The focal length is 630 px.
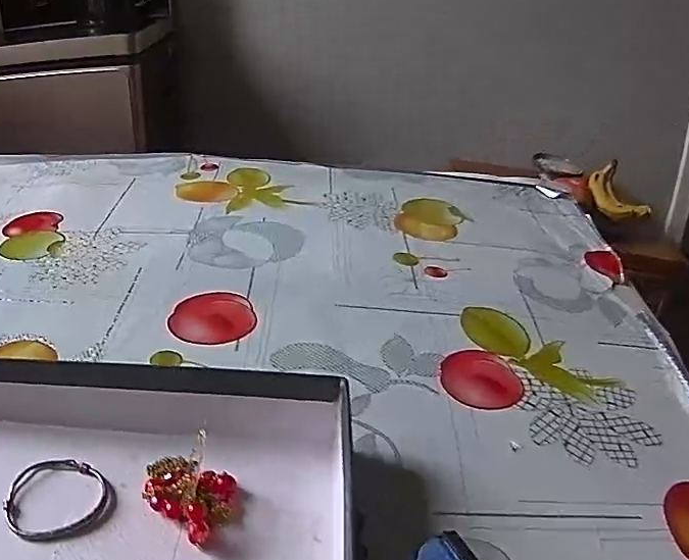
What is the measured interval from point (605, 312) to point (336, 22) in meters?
1.079

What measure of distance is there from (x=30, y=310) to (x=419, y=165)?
3.971 feet

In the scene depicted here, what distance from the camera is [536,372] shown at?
0.364 meters

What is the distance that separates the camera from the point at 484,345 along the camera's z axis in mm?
384

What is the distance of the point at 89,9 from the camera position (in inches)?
45.20

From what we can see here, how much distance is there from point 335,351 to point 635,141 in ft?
4.517

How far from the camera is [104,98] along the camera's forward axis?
104.7 centimetres

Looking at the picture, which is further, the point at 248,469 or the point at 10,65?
the point at 10,65

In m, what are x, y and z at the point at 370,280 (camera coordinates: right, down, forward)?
(0.018, 0.000, 0.439)

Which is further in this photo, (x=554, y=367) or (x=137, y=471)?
(x=554, y=367)

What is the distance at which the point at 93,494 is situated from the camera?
246 millimetres

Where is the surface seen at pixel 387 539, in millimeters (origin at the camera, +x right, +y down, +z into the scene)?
(22, 107, 250)

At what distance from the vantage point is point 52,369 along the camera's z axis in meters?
0.266

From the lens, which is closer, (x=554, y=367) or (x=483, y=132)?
(x=554, y=367)

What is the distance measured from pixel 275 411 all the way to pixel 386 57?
4.038 ft

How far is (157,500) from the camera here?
24.2 cm

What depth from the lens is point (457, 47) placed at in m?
1.352

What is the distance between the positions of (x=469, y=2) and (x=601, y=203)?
0.520 m

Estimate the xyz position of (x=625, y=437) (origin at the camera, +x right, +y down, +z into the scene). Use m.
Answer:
(0.163, 0.079, 0.323)

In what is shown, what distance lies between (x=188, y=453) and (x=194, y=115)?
1.264m

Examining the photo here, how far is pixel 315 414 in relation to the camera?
0.920ft

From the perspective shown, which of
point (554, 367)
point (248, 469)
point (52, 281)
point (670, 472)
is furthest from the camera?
point (52, 281)

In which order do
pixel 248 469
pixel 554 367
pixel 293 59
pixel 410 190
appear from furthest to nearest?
pixel 293 59 > pixel 410 190 > pixel 554 367 > pixel 248 469
